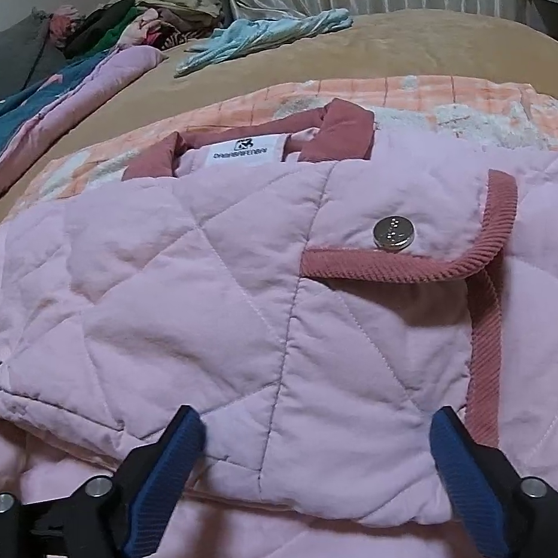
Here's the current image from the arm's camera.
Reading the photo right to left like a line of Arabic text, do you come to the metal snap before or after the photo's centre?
before
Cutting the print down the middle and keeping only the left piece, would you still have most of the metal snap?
no
